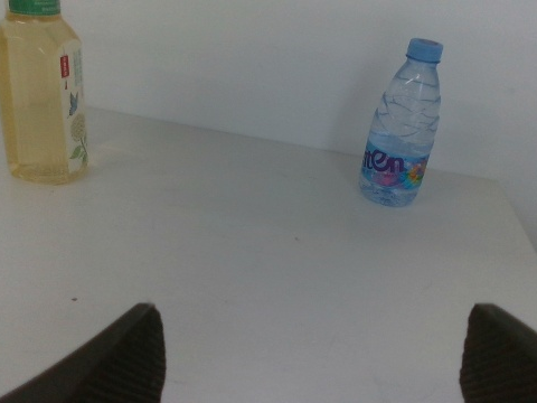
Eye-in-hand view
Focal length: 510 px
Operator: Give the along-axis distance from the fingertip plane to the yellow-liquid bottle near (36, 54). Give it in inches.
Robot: Estimated 13.1 inches.
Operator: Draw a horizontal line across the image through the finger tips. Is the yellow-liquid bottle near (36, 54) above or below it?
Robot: In the image, the yellow-liquid bottle near (36, 54) is above the finger tips.
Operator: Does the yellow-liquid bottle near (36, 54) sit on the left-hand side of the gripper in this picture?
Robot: Yes.
